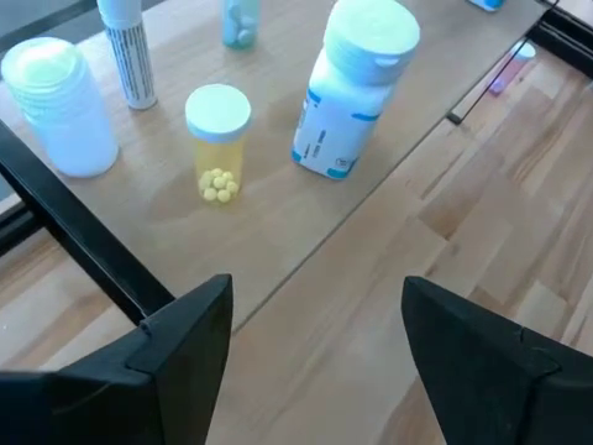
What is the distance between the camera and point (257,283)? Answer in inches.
7.6 in
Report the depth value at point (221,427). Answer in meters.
0.291 m
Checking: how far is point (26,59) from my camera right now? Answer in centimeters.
15.8 cm
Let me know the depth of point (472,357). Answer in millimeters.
74 mm
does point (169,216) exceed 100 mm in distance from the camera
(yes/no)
Yes
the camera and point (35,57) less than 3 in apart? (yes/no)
No
